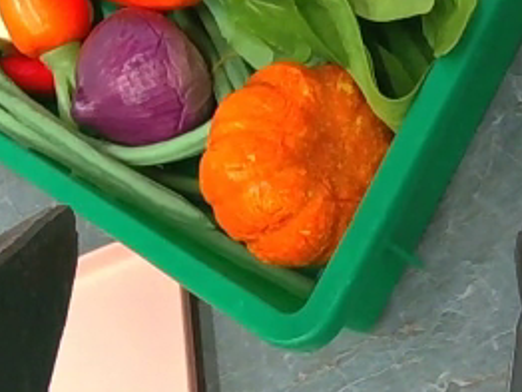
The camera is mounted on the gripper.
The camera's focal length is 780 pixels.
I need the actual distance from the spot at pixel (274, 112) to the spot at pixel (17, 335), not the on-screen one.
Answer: Around 6.6 in
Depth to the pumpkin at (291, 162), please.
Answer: Around 10.9 in
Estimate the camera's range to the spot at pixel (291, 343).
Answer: Around 10.5 in
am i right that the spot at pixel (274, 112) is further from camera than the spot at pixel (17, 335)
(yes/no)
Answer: Yes
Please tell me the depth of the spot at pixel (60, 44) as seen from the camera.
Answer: Around 16.2 in
